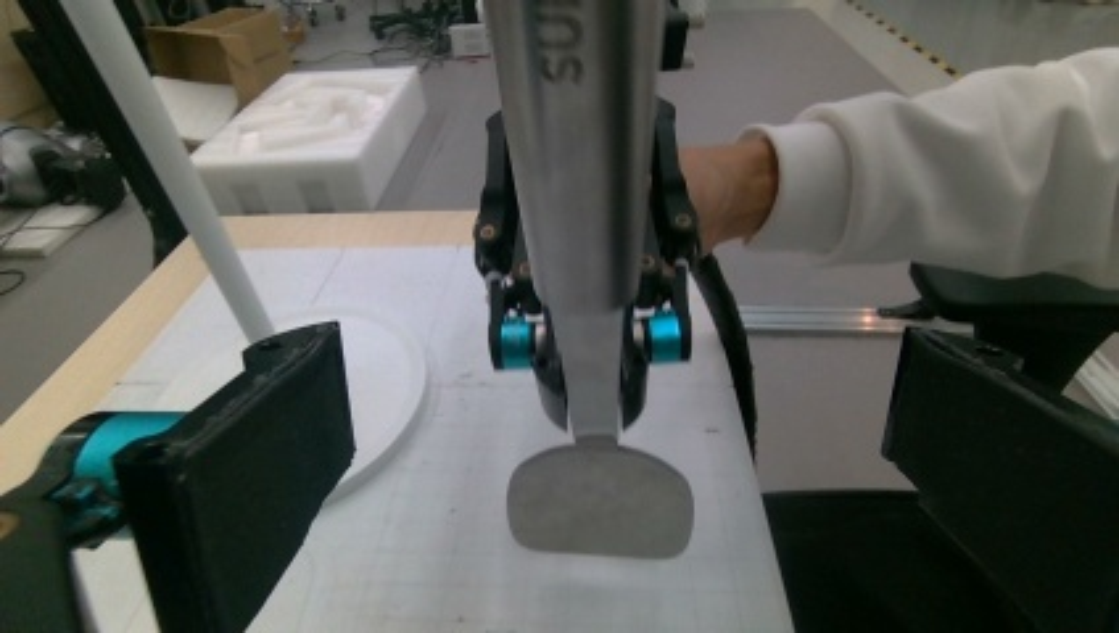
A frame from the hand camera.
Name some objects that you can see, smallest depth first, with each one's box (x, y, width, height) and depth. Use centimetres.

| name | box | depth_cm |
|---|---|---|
| black chair | [765, 330, 354, 303] | 8.1 |
| black chair | [911, 264, 208, 124] | 43.0 |
| white round plate | [153, 306, 275, 195] | 45.0 |
| white foam block | [0, 203, 100, 55] | 179.0 |
| white foam block | [193, 69, 232, 145] | 186.9 |
| white foam block | [153, 76, 85, 69] | 211.8 |
| brown cardboard box | [145, 8, 148, 98] | 225.4 |

